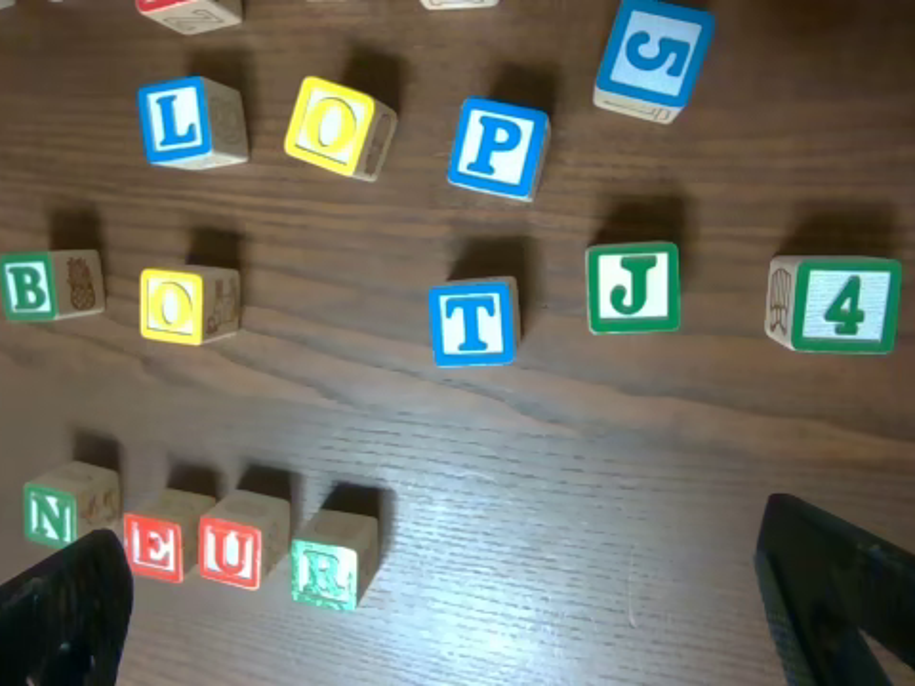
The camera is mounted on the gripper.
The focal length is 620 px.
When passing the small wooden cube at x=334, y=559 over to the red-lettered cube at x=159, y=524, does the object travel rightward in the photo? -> no
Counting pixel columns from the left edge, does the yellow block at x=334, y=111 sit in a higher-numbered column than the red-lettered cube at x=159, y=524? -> yes
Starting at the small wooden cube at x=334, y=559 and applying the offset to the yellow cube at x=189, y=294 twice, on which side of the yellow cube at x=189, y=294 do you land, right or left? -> left
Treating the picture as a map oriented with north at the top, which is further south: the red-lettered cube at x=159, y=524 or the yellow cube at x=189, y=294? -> the red-lettered cube
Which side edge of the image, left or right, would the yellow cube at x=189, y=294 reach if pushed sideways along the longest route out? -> right
